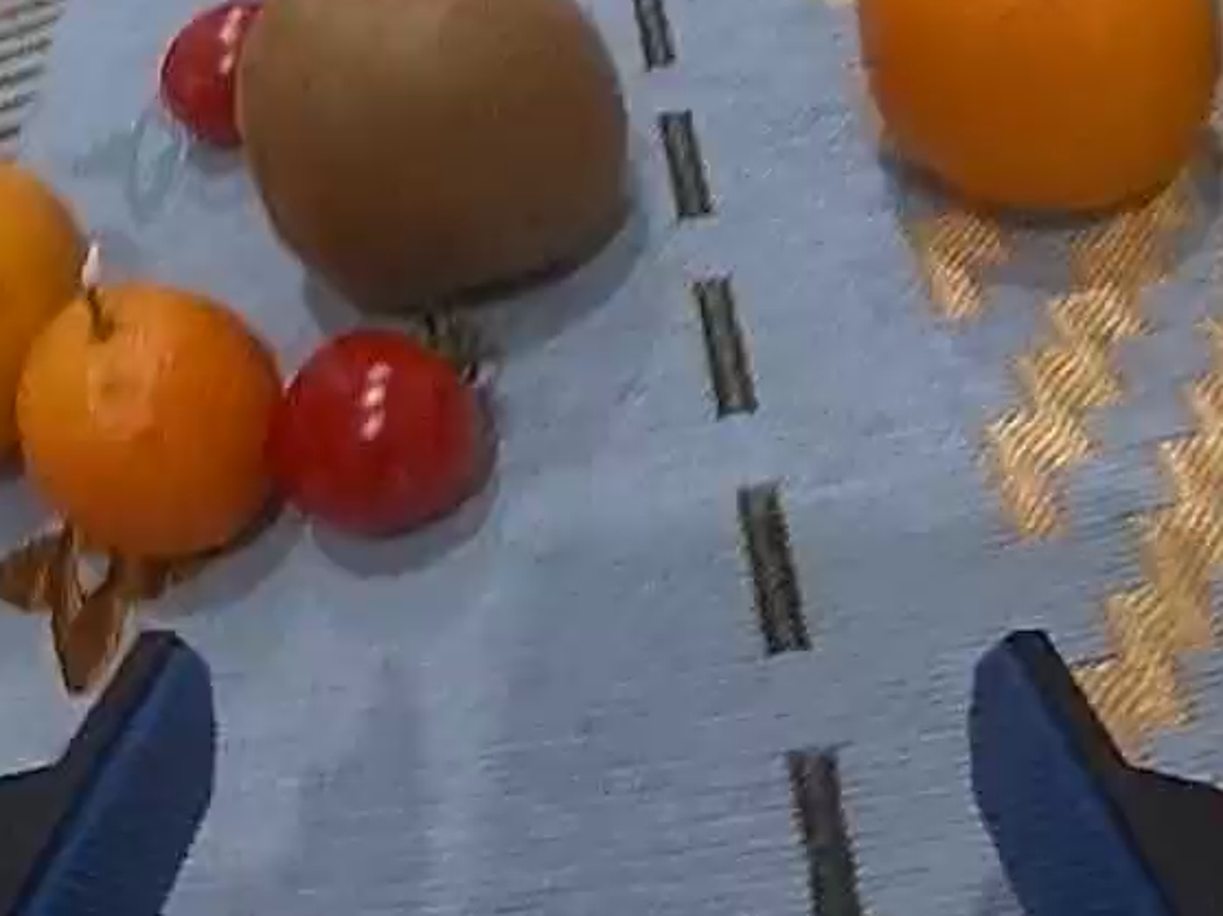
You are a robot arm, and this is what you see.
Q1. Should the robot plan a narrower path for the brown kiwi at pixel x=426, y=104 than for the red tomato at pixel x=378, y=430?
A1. No

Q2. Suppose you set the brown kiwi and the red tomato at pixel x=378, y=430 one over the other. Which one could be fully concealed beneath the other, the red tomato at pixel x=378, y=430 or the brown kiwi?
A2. The red tomato

